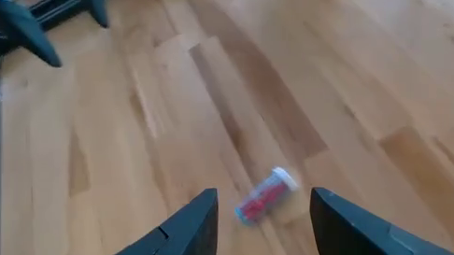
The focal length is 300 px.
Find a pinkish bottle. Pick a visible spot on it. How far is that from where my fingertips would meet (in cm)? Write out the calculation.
Where the fingertips would meet: pixel (270, 199), depth ≈ 10.9 cm
Pinkish bottle: pixel (264, 196), depth ≈ 29.4 cm
Ahead = object depth - fingertip depth = 29.4 - 10.9 = 18.5 cm
Right of the fingertips ≈ 1.3 cm
Down from the fingertips ≈ 2.9 cm
Total distance = sqrt(ahead^2 + right^2 + down^2) = sqrt(18.5^2 + 1.3^2 + 2.9^2) = 18.8 cm
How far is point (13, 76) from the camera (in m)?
0.516
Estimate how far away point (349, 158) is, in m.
0.304
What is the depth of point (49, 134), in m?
0.429
